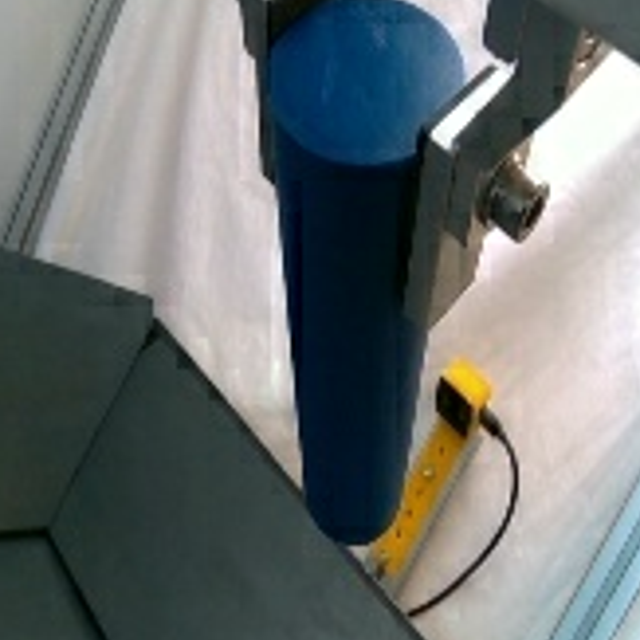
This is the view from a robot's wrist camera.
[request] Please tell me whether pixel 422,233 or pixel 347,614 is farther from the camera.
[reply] Pixel 347,614.
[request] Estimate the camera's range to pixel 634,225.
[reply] 23.4 inches.
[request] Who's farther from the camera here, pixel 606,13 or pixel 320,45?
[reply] Pixel 320,45.
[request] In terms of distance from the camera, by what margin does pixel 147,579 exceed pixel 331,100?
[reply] 17.6 inches.
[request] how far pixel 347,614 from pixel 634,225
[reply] 15.4 inches.
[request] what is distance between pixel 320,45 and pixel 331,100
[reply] 0.5 inches.
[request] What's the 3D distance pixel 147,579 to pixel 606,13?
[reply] 22.7 inches.
